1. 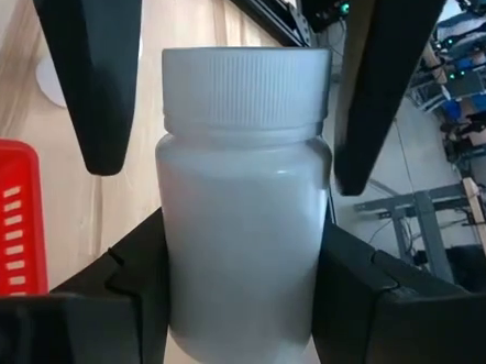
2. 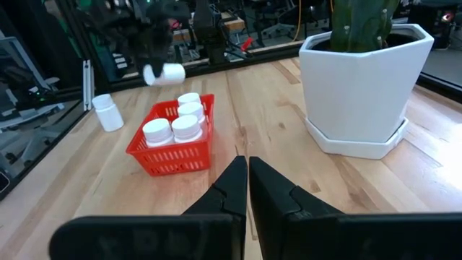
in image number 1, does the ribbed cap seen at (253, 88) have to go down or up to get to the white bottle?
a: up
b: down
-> b
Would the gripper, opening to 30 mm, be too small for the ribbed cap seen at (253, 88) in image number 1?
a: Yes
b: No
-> b
